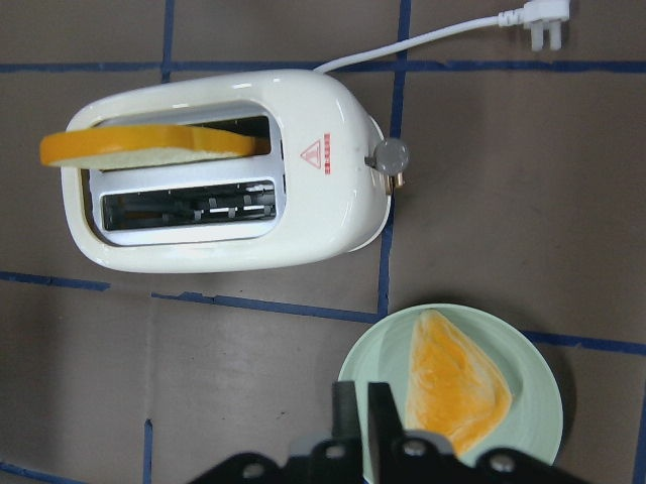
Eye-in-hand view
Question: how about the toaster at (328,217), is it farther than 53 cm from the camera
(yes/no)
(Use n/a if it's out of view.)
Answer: No.

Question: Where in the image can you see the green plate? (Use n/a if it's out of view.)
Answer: (537,365)

